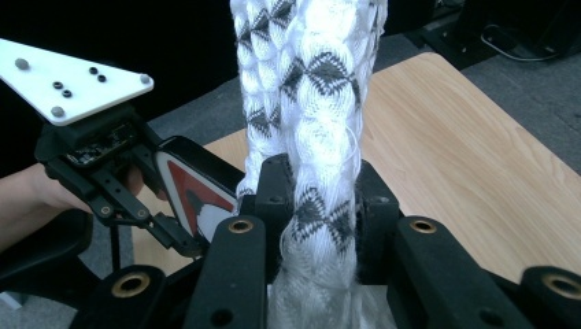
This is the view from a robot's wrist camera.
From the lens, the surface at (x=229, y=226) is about 7.0 cm away.
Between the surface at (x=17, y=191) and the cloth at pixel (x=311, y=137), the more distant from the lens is the surface at (x=17, y=191).
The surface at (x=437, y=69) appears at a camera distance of 51.7 cm.
